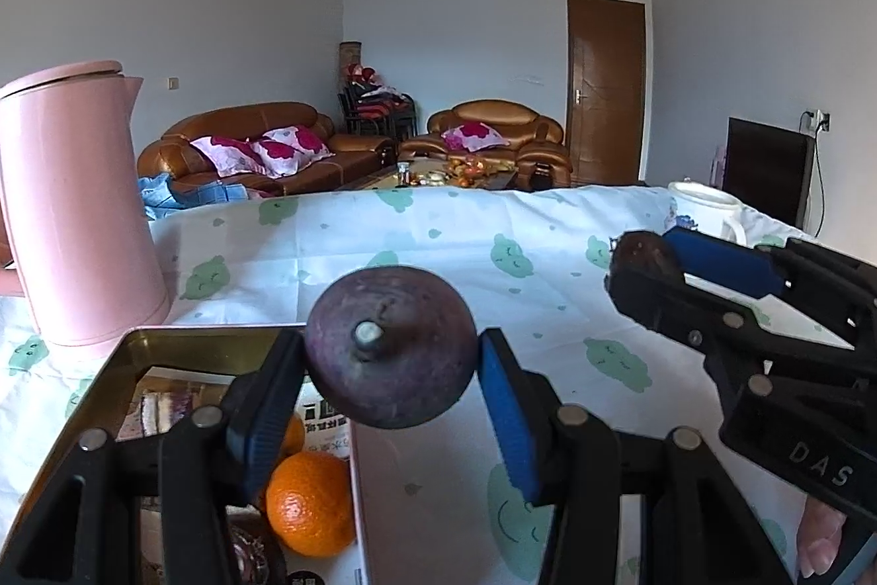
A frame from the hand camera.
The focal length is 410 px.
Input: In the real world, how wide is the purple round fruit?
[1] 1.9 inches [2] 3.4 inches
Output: 1
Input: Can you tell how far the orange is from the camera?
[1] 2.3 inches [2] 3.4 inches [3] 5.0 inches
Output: 3
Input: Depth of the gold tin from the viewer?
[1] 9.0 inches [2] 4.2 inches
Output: 1
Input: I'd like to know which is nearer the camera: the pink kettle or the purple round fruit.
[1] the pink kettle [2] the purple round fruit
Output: 2
